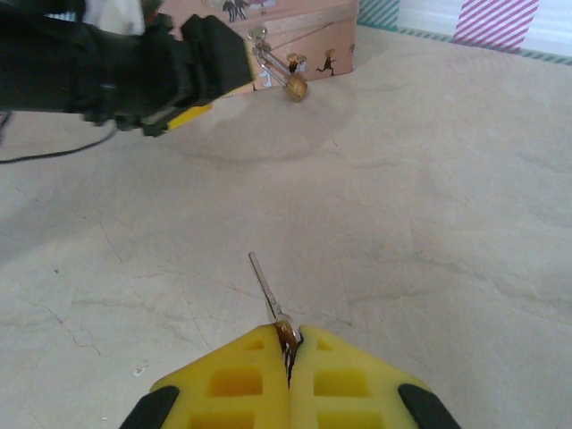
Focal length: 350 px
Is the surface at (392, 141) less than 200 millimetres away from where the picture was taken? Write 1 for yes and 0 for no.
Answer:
0
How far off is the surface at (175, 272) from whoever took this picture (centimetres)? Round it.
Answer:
31 centimetres.
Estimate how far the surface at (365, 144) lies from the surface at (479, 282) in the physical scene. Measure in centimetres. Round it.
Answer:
18 centimetres.
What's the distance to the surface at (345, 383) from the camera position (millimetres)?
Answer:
72 millimetres.
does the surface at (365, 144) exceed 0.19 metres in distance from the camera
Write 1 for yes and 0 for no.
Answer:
1
